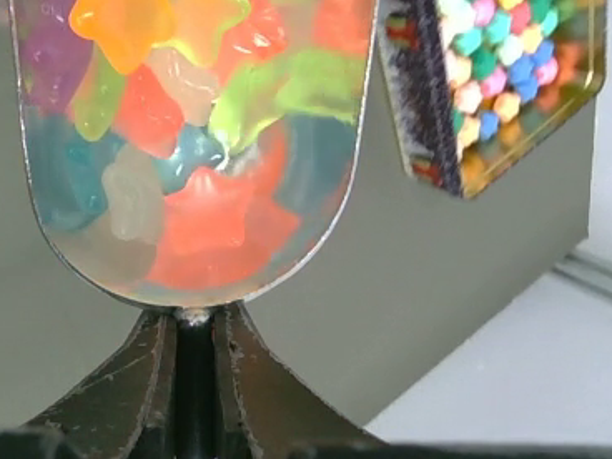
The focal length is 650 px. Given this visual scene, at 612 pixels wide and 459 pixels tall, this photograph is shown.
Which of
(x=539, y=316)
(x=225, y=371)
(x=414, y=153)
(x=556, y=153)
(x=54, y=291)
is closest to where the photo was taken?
(x=225, y=371)

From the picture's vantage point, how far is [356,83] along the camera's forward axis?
118 millimetres

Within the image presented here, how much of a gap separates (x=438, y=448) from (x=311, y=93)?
0.284 ft

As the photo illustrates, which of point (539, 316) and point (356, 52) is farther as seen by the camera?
point (539, 316)

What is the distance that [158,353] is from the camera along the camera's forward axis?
0.103m

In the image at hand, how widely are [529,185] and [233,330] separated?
1.864ft

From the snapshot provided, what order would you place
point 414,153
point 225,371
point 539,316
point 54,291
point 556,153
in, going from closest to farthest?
point 225,371 → point 54,291 → point 414,153 → point 556,153 → point 539,316

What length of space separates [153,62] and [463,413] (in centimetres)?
60.6

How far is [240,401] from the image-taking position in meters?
0.087

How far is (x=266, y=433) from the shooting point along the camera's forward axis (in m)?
0.077

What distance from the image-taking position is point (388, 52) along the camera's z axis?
0.440 meters

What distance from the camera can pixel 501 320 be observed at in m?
0.725

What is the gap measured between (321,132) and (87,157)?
0.136 feet

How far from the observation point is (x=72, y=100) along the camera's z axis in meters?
0.106

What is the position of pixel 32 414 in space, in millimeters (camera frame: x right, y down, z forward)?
(-164, 112, 375)

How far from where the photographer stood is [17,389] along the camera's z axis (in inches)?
14.25

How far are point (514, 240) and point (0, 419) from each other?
490mm

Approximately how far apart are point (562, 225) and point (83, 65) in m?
0.675

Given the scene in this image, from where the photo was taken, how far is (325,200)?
12.1 cm

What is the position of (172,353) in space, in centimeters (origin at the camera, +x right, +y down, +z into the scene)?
(-2.2, 2.0, 10.4)

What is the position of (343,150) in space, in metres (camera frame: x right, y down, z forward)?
(0.006, -0.014, 0.120)

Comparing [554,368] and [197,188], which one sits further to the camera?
[554,368]

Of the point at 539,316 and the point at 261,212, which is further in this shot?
the point at 539,316
